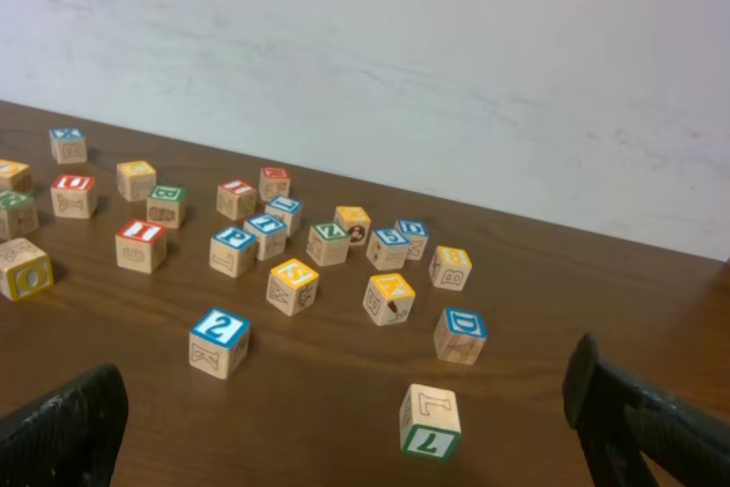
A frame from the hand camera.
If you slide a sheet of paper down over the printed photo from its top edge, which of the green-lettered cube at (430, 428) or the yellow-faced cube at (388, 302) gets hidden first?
the yellow-faced cube
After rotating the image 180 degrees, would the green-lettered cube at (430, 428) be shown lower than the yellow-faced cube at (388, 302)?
no
